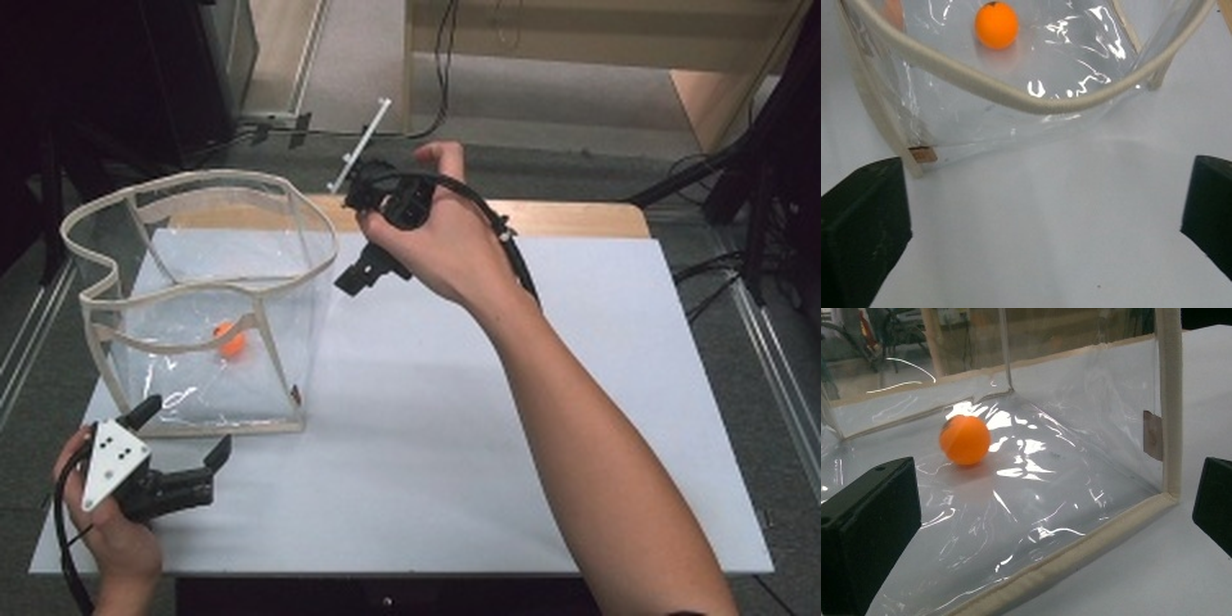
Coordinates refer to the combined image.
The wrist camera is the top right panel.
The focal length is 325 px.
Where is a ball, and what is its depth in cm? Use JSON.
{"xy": [996, 24], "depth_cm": 28.8}
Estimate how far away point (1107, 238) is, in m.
0.290
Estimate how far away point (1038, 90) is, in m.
0.314
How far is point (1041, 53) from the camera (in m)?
0.319
